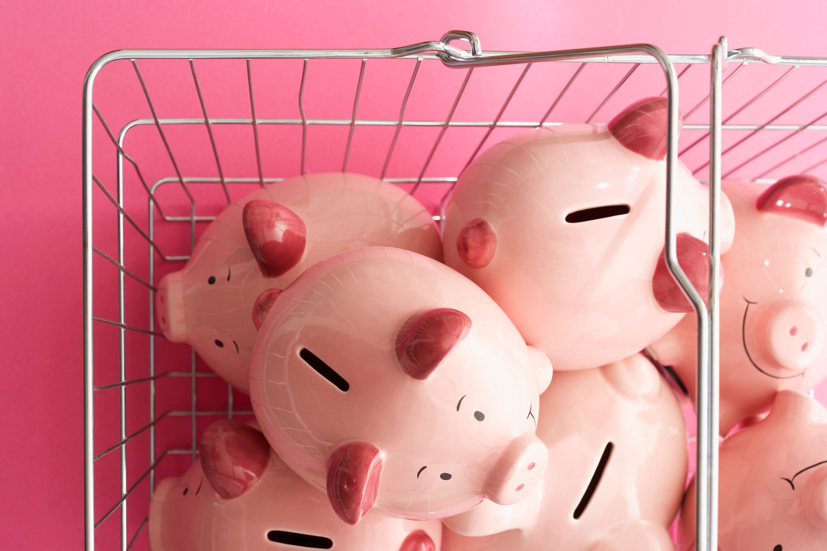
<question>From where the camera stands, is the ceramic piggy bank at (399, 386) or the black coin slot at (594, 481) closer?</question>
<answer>Closer: the ceramic piggy bank</answer>
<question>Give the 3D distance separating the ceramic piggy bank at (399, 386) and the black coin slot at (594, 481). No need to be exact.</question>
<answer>Straight line: 123 millimeters.</answer>
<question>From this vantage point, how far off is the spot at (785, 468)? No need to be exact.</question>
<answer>Roughly 347 millimeters from the viewpoint.</answer>
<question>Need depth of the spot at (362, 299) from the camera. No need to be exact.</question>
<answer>It's roughly 290 millimeters from the lens.</answer>
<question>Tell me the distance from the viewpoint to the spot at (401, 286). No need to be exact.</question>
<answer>294 millimeters, roughly.</answer>
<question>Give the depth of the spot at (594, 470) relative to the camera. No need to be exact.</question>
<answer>Approximately 347 millimeters.</answer>
